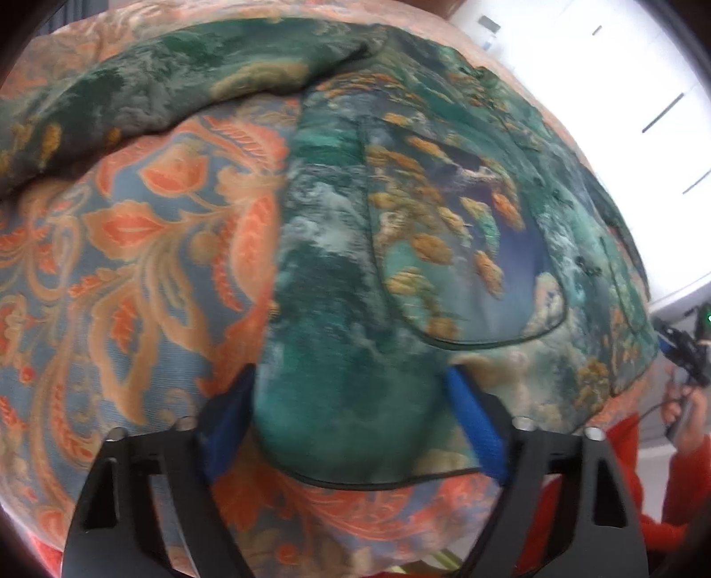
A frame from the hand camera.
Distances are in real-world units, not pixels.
Distance (the point at (351,284), the point at (215,440)) - 0.07 m
the point at (215,440) camera distance - 0.06 m
depth to the point at (351,284) - 0.10 m
nearer of the point at (305,168) and the point at (195,278) - the point at (195,278)
the point at (505,102) depth (from camera) - 0.37 m
the point at (410,471) camera depth - 0.08 m
the point at (346,254) depth estimate - 0.11 m
range the point at (410,471) to the point at (505,102) - 0.59 m
